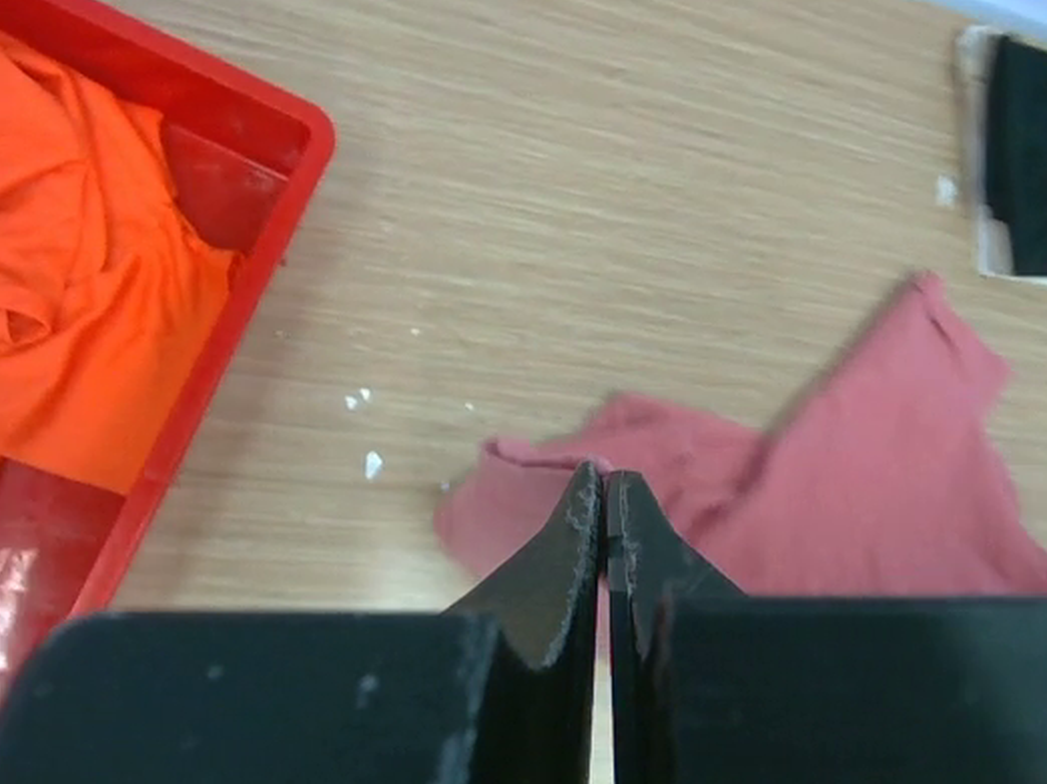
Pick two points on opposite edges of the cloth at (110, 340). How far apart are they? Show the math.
Actual span ≈ 22.3 cm
Opposite edges: (110, 95), (110, 488)
Span in the image = 488 - 95 = 393 px
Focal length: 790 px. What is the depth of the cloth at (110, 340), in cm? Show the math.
Depth = focal length * actual span / span in the image = 790 * 22.3 / 393 = 44.8 cm
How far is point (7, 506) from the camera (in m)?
0.418
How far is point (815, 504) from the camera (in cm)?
59.6
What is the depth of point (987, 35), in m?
0.706
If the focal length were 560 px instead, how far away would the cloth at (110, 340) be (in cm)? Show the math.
Depth = focal length * actual span / span in the image = 560 * 22.3 / 393 = 31.8 cm
